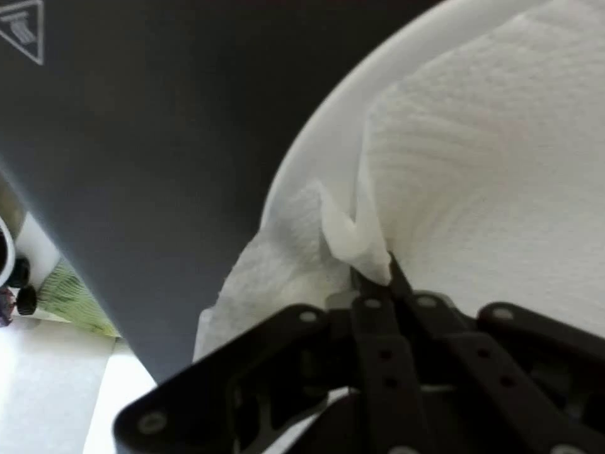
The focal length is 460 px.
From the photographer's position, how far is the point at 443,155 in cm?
14.4

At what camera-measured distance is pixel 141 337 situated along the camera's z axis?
202 millimetres

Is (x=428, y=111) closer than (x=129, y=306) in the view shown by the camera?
Yes

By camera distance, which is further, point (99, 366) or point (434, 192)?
point (99, 366)

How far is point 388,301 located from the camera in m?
0.130

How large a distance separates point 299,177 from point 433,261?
0.059m

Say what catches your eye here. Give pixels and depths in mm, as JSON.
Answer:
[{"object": "white plate", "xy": [311, 147], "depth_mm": 141}, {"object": "white paper towel", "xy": [513, 188], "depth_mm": 151}]

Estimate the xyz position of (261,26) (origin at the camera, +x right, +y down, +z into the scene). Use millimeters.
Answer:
(-11, -51, 117)

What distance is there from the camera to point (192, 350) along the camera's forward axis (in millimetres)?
210

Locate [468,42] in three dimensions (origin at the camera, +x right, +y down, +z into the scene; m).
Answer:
(0.045, -0.050, 0.127)

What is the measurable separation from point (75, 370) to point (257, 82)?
17.76 inches

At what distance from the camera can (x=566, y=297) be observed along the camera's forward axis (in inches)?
6.94

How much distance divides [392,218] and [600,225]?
0.231 ft

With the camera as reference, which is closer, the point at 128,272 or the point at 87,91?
the point at 87,91

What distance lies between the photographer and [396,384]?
0.291 feet

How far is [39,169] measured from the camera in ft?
0.463

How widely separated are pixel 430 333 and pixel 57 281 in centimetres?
44.1

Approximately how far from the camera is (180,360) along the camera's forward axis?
21.5 cm
